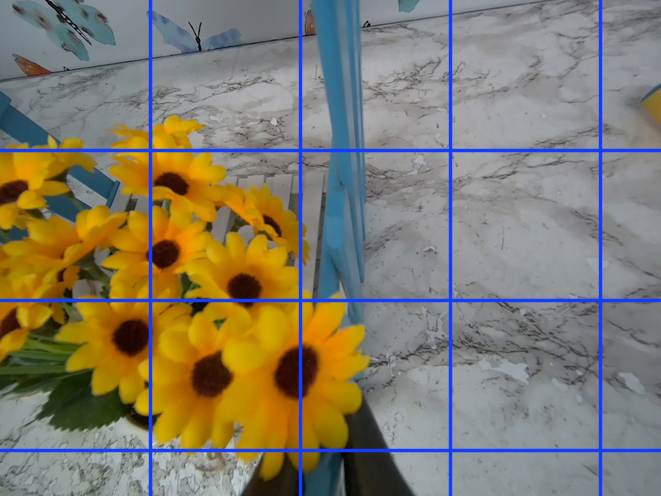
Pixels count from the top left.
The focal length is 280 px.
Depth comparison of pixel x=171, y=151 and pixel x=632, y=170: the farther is pixel x=632, y=170.
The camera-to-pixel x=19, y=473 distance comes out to 22.7 cm.
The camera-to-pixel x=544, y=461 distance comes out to 19.1 cm.
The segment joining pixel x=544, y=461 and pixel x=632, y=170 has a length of 24.0 cm.
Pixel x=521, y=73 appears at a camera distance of 31.3 cm.
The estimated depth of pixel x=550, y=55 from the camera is 31.7 cm.
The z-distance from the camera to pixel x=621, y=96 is 28.5 cm.
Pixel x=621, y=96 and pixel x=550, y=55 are 8.0 cm apart.
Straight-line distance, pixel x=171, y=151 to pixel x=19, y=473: 31.8 cm.
